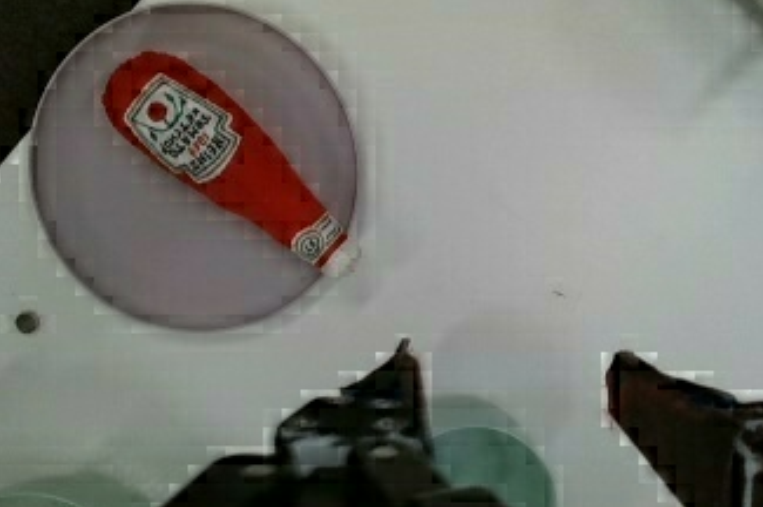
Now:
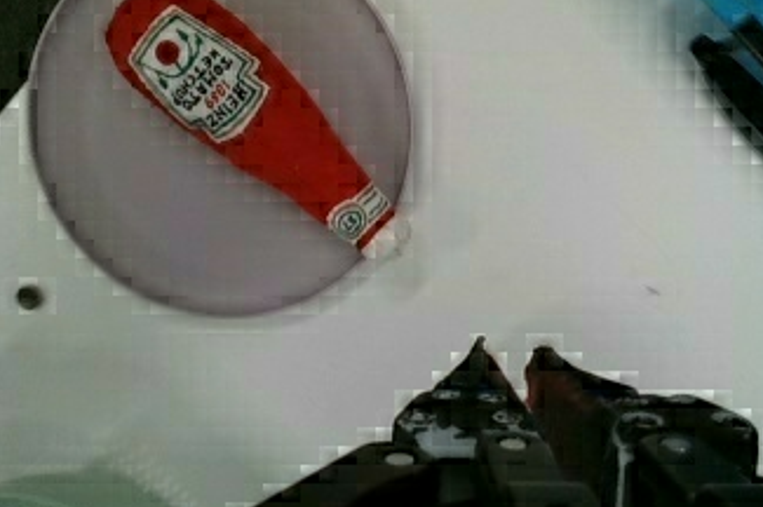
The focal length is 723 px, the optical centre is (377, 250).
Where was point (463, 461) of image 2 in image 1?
on the gripper
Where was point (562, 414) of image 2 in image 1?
on the gripper
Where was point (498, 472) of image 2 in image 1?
on the gripper
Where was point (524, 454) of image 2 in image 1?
on the gripper
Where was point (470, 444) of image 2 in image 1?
on the gripper
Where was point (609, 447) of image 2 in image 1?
on the gripper
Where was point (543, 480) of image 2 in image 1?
on the gripper
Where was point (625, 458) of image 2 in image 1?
on the gripper
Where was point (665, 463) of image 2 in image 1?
on the gripper
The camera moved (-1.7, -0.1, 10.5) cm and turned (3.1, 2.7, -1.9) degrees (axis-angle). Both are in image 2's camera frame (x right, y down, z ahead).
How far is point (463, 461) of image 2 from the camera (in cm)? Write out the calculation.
In image 1: it moves with the camera, so can't triangulate
Estimated depth ≈ 11.0 cm
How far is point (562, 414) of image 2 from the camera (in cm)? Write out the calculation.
In image 1: it moves with the camera, so can't triangulate
Estimated depth ≈ 15.0 cm
